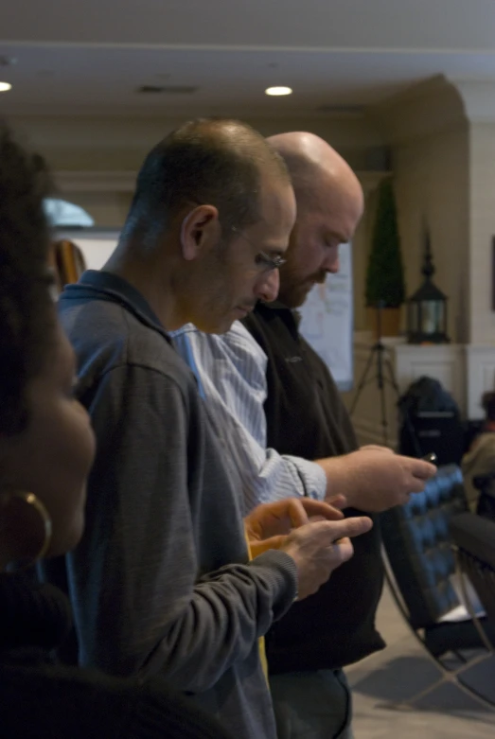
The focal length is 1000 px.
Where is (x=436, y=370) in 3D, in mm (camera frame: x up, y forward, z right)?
(-7, 7652, 1447)

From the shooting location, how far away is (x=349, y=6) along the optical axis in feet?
18.1

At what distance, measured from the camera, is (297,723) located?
1568mm

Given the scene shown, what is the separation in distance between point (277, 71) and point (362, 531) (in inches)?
240

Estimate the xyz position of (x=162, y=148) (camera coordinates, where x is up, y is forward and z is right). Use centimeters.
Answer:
(28, 127, -11)

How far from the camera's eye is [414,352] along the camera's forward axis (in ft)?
25.0

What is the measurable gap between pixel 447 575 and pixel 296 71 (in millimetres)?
4578

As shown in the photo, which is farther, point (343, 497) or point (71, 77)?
point (71, 77)

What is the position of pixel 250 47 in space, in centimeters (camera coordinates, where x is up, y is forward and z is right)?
(202, 629, 2)

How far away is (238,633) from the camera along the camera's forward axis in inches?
41.8

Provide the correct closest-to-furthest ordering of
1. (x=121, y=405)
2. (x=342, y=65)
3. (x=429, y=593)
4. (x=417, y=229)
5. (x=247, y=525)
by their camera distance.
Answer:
(x=121, y=405), (x=247, y=525), (x=429, y=593), (x=342, y=65), (x=417, y=229)

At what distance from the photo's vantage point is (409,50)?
641 centimetres

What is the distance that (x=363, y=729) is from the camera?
3484 mm

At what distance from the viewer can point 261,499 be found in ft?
4.84

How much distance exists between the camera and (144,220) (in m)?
1.24

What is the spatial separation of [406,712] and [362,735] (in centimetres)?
26

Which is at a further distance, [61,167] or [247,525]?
[61,167]

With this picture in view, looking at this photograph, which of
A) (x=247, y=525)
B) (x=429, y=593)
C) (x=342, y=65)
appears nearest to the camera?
(x=247, y=525)

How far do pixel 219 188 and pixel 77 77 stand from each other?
6214 millimetres

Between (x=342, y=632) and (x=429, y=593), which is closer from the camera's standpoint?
(x=342, y=632)

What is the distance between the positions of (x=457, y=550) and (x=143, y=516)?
2267mm

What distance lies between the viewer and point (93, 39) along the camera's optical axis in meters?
6.04

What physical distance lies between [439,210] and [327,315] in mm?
1276
